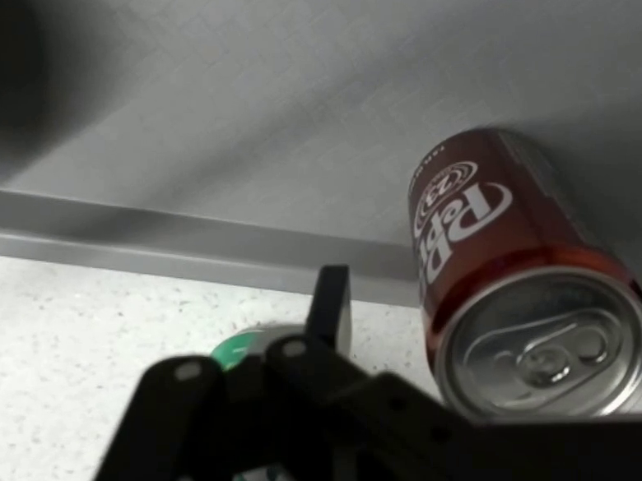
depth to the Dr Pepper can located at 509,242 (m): 0.14
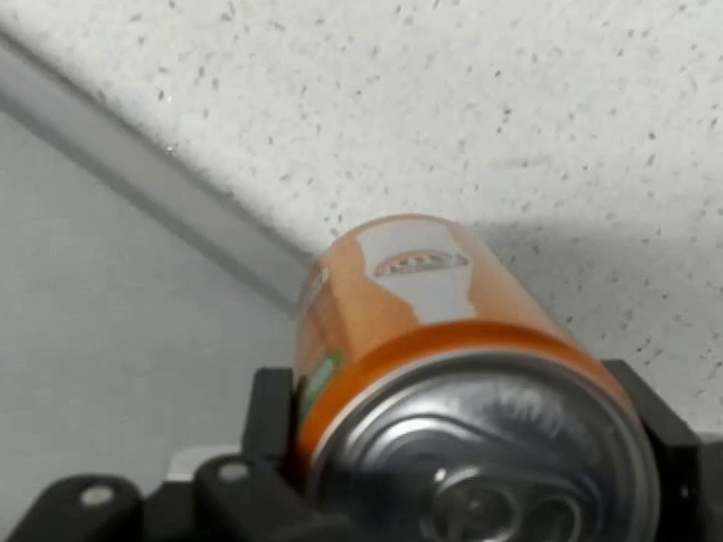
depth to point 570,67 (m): 0.27
